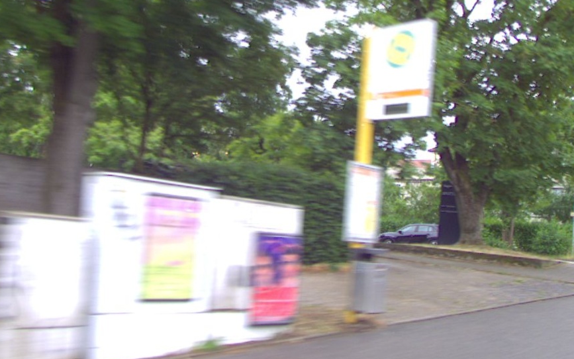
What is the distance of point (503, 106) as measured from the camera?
2032 cm

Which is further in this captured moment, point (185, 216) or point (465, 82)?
point (465, 82)

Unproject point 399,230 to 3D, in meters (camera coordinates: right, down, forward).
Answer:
(6.09, 2.71, 36.80)

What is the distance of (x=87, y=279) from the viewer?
16.5ft

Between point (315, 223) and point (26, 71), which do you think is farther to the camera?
point (315, 223)

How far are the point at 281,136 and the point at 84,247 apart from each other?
16.4 meters

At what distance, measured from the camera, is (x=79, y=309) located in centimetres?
497

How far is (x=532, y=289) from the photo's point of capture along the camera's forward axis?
1218cm

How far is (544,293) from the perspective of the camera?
11.6 meters

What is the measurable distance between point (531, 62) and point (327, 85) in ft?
21.5

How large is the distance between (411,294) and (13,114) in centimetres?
1815

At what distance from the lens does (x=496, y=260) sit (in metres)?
17.9

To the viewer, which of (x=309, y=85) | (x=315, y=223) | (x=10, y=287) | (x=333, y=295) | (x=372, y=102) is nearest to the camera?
(x=10, y=287)

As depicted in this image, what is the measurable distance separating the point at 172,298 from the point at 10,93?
2036cm

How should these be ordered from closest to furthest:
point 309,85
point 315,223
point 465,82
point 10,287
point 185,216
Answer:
point 10,287 → point 185,216 → point 315,223 → point 309,85 → point 465,82

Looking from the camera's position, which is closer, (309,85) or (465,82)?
(309,85)

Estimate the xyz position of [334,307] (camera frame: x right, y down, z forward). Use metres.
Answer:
(0.59, 1.58, 8.42)

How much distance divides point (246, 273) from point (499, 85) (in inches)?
626

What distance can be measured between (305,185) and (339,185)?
1378 cm

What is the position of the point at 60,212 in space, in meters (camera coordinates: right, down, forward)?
(-1.77, 0.25, 4.96)

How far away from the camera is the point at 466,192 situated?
20925 mm

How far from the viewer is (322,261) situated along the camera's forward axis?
1332cm

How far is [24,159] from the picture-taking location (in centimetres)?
1196
